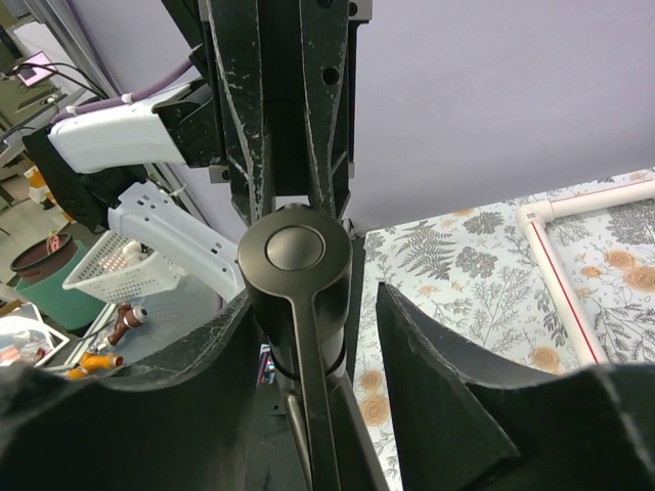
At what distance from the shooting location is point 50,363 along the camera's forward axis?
92.94 inches

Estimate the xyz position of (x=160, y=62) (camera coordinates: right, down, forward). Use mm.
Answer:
(-264, -293, 633)

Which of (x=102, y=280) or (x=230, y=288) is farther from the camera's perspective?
(x=102, y=280)

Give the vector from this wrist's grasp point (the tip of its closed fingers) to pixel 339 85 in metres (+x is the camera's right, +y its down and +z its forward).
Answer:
(0.008, -0.086, 0.021)

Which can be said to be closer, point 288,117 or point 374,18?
point 288,117

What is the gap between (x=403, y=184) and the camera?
29.32 inches

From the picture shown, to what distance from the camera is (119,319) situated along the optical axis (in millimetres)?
794

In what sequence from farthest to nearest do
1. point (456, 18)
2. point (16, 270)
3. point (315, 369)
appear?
point (16, 270) > point (456, 18) > point (315, 369)

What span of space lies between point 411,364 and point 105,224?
0.478 metres

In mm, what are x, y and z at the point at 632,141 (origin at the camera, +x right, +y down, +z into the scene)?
(499, -171, 644)

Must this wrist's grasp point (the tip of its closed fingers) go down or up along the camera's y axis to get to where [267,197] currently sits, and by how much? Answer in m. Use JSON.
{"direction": "up", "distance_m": 0.037}

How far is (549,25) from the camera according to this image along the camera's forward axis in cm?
55.5

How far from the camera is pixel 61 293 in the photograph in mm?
1271

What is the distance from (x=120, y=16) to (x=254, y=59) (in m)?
0.576

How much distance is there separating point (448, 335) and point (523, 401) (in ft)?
0.169

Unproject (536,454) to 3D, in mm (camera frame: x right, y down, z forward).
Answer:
(25, 24, 47)

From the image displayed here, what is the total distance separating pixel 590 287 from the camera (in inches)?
19.14

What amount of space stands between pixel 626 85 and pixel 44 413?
775mm

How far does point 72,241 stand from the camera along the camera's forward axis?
1286mm

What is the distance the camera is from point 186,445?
66 mm

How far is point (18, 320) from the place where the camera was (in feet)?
8.243

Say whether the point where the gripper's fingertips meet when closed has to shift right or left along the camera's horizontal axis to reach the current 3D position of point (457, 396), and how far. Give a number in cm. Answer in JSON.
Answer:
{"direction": "right", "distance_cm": 2.3}

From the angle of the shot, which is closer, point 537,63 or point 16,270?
point 537,63

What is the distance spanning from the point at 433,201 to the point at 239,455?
70.7cm

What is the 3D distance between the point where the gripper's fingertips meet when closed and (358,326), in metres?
0.447

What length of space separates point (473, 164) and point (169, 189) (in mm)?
575

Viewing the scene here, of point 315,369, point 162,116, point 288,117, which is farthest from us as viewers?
point 162,116
